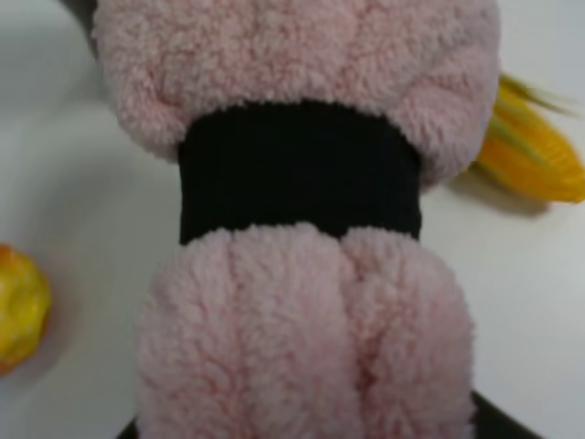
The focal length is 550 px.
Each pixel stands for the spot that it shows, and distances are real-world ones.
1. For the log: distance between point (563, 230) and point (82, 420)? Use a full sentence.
Measured point to point, point (563, 230) and point (82, 420) are 26.4 centimetres apart.
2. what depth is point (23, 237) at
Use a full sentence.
The estimated depth of point (23, 237) from the camera is 30.9 centimetres.
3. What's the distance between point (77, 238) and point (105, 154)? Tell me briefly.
distance from point (77, 238) to point (105, 154) is roughly 5.0 centimetres
